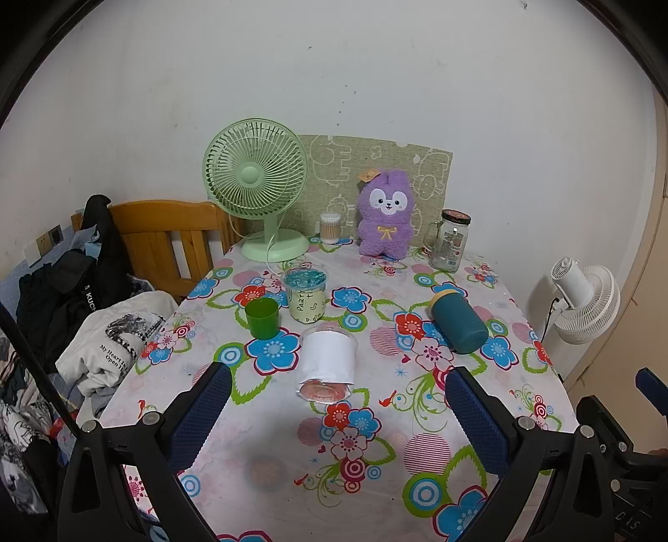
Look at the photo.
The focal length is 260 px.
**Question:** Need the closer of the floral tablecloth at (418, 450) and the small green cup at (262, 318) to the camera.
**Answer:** the floral tablecloth

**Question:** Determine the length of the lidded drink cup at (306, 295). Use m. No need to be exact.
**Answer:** approximately 0.10 m

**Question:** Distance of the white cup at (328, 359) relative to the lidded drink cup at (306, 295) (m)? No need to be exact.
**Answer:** approximately 0.13 m

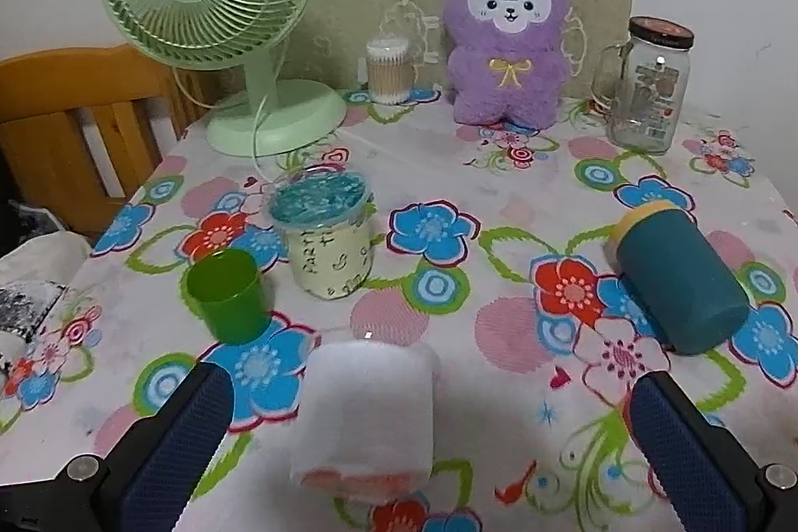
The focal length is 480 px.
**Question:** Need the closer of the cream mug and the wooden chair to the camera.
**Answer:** the cream mug

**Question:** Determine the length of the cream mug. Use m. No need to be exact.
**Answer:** approximately 0.10 m

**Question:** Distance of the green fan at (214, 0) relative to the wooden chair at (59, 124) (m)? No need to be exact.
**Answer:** approximately 0.54 m

